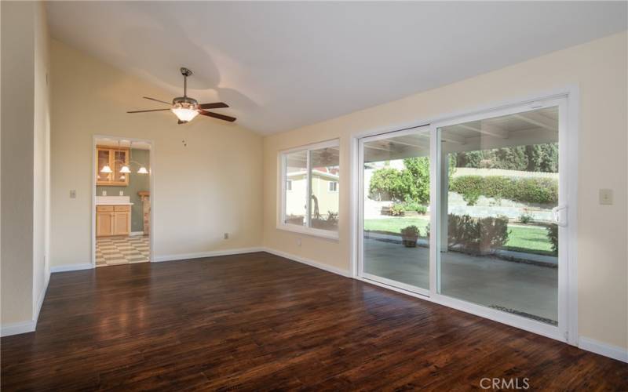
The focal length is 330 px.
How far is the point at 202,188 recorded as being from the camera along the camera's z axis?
21.6ft

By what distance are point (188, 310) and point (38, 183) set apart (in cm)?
198

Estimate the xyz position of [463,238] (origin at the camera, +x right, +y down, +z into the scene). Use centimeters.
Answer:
(167, 48, 367)

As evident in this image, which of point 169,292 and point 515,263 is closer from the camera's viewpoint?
point 515,263

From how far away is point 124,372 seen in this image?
2.28m

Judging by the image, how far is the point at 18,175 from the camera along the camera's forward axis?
2.92m

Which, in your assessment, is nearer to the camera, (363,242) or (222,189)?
(363,242)

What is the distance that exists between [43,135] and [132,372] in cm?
310

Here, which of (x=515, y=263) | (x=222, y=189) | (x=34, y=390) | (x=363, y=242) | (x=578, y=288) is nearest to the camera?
(x=34, y=390)

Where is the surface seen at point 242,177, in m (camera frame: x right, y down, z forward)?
(-1.53, -0.40, 7.09)

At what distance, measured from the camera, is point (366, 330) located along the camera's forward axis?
3008 millimetres

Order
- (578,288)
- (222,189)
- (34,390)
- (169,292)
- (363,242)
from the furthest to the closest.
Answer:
(222,189) > (363,242) > (169,292) > (578,288) > (34,390)

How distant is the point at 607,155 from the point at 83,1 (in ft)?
17.9

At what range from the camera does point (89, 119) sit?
5.49m

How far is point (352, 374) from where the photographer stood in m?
2.27

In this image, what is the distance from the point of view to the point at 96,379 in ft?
7.21

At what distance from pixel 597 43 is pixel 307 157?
4.35m

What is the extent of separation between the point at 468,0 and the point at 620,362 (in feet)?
9.81

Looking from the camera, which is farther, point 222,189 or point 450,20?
point 222,189

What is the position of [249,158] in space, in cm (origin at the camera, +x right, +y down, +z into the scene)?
(-141, -81, 717)

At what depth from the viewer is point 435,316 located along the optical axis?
3393 millimetres

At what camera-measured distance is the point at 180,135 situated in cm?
632

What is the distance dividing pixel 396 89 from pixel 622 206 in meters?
2.47
